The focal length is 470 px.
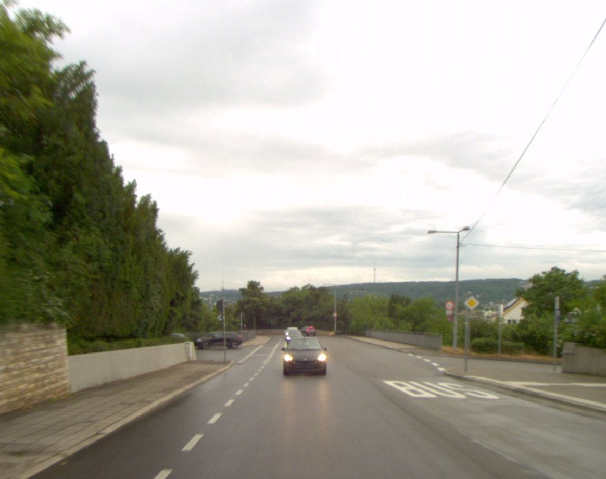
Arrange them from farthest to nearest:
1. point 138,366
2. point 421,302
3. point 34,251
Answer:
point 421,302 → point 138,366 → point 34,251

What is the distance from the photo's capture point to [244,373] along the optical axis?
19374 mm

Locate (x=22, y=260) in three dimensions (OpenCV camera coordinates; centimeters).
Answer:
(-587, 46, 978)

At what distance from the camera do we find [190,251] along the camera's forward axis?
22133mm

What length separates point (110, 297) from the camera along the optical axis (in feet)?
48.1

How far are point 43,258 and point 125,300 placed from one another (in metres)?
5.38

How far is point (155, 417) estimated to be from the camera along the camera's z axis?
905 centimetres

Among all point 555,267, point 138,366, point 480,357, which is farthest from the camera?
point 555,267

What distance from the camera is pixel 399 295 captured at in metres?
72.1

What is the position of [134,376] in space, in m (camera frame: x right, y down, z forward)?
(-5.81, 4.64, 15.45)

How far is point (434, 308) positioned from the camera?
66.2 meters

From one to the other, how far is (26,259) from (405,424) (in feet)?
27.8

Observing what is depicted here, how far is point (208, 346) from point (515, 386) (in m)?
31.3

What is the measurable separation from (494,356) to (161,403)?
26593 mm

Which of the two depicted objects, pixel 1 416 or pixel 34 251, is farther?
pixel 34 251

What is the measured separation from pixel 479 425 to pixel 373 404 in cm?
276

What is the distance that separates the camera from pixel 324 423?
27.4 feet

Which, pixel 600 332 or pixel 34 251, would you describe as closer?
pixel 34 251

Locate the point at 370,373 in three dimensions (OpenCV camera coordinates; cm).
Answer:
(277, 550, 1902)

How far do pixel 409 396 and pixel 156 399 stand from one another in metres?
6.46

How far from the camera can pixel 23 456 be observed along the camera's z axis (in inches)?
235

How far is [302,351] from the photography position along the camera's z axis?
18.8m

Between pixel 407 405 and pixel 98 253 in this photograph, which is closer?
pixel 407 405
